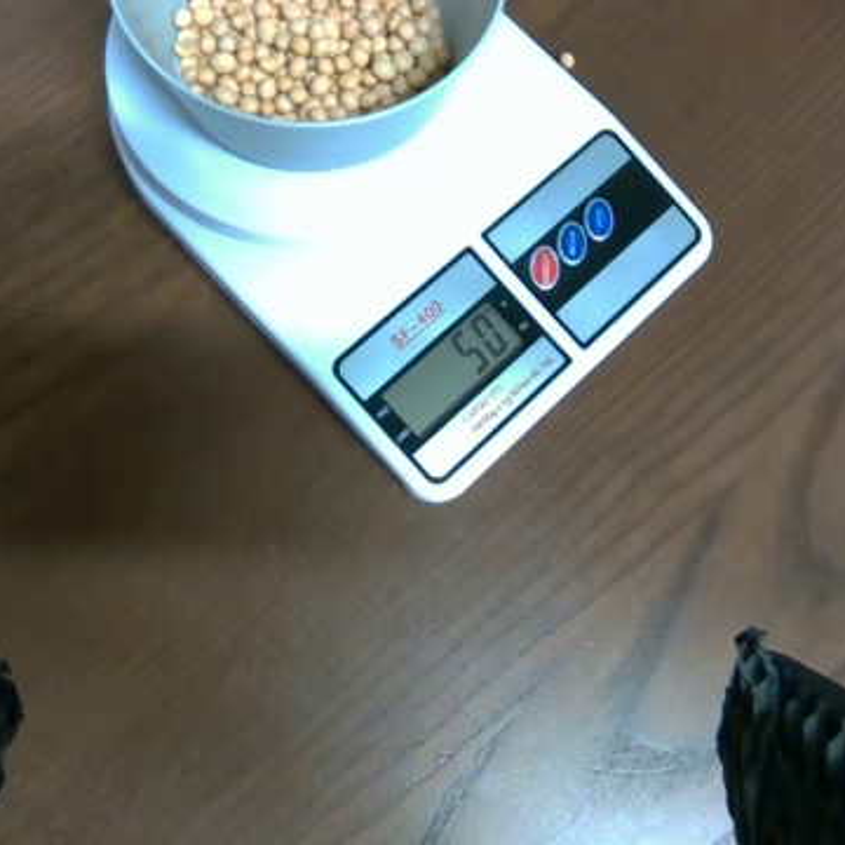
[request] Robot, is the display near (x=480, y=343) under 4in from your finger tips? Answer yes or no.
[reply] no
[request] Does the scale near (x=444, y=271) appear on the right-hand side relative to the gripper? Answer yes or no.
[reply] yes
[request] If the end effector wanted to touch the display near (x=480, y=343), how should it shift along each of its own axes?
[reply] 1.5in right / 0.8in down / 7.2in forward
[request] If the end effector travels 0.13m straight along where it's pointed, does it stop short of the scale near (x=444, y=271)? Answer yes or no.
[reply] yes
